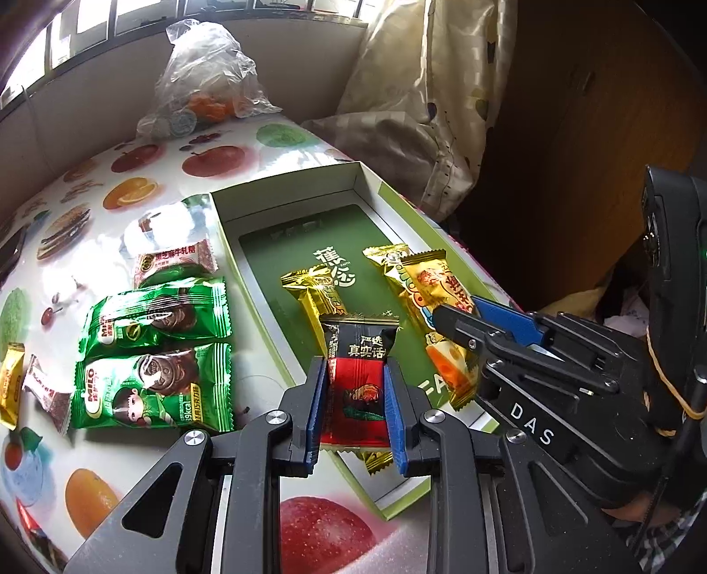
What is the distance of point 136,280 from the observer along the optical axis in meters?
0.157

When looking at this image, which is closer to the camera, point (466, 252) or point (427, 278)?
point (427, 278)

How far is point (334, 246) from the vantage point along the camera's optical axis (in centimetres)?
21.9

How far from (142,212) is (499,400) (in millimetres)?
322

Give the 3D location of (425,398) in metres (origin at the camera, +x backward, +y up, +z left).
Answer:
(-0.091, -0.037, -0.027)

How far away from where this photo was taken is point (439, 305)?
0.154 meters

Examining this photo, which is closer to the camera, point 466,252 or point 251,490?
point 251,490

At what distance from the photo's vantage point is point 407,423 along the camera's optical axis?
0.075 m

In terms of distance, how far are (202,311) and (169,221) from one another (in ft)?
0.402

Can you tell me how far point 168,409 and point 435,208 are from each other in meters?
0.575

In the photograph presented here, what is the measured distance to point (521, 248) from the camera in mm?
755

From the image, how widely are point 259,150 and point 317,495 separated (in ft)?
1.192

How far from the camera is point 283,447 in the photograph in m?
0.069

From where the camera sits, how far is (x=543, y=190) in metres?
0.616

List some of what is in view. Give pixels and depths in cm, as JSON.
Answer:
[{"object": "pink-brown sesame candy", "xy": [175, 263], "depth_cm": 16.6}, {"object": "open green box", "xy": [283, 208], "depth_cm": 23.2}, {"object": "black-and-red snack packet", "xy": [357, 389], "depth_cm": 10.8}]

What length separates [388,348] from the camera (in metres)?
0.119

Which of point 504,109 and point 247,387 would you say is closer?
point 247,387

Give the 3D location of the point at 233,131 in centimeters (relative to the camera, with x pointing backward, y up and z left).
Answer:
(-32.8, 25.0, 18.0)
